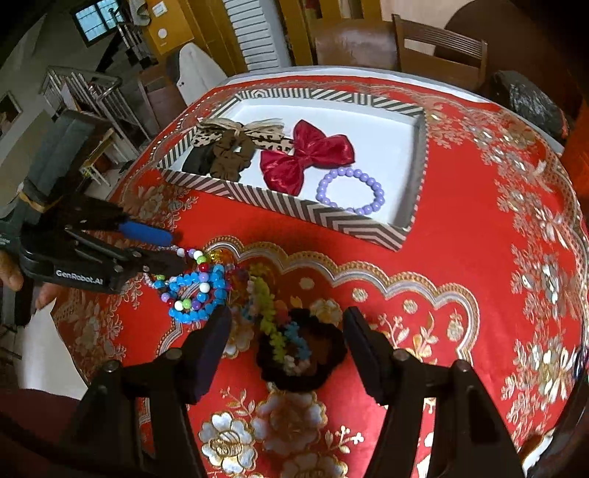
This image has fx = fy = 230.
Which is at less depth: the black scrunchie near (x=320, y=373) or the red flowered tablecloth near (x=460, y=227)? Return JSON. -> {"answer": "black scrunchie"}
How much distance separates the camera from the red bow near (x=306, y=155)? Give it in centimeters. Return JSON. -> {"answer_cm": 23.6}
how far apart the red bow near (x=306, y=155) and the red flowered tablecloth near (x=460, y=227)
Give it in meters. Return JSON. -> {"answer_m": 0.186}
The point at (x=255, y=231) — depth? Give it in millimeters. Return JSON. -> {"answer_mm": 226}
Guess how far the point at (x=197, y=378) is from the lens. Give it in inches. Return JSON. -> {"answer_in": 2.7}
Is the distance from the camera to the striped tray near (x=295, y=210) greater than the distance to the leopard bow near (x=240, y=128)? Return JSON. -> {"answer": false}
